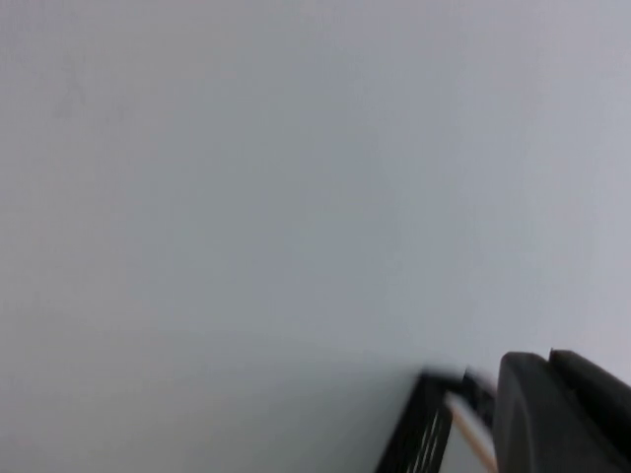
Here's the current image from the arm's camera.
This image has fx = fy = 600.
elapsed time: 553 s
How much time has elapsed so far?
553 s
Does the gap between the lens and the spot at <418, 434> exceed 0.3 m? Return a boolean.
True
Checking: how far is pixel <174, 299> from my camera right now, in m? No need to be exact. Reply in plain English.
The depth of pixel <174, 299> is 0.56 m.
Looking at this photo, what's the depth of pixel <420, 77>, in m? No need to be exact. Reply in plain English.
Seen from the camera, pixel <420, 77> lies at a depth of 0.55 m.
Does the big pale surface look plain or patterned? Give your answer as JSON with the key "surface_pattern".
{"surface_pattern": "plain"}
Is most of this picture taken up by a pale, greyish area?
Yes, it is.
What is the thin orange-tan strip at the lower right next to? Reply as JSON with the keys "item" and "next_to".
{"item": "thin orange-tan strip", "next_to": "dark gripper-like part"}
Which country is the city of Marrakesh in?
Marrakesh is in Morocco.
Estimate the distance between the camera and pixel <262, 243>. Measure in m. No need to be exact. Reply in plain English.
Pixel <262, 243> sits 0.56 m from the camera.
